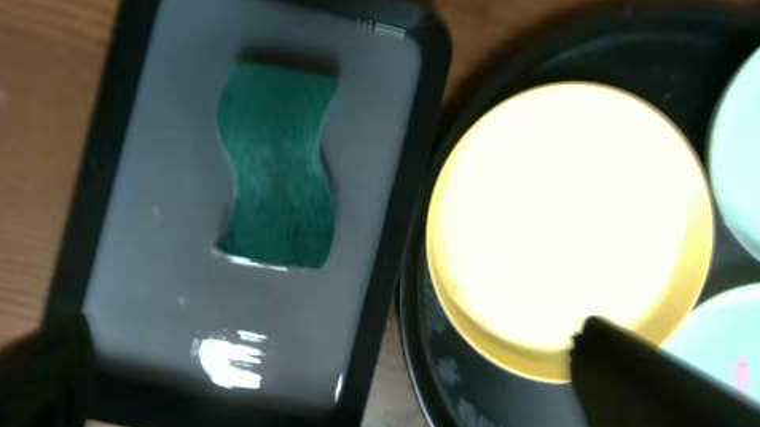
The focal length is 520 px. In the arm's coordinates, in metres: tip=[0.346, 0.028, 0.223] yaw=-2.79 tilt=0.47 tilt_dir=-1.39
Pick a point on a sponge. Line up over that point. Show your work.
Sponge: at (279, 166)
Where the gripper would land: (300, 219)
Offset right in the image: about -0.012 m
Offset up in the image: about 0.030 m
Image right, in the arm's axes = (cos(yaw), sin(yaw)) = (cos(-2.79), sin(-2.79)) = (-0.939, -0.344)
Image up, in the arm's axes = (-sin(yaw), cos(yaw)) = (0.344, -0.939)
Move = offset right * image right + offset up * image up = -0.012 * (-0.939, -0.344) + 0.030 * (0.344, -0.939) = (0.022, -0.024) m
Goal = tip + move = (0.346, 0.028) + (0.022, -0.024) = (0.368, 0.004) m
Distance to move = sqrt(0.022^2 + (-0.024)^2) = 0.033 m
Lined up already (within 0.02 m)? 0.033 >= 0.02, so no
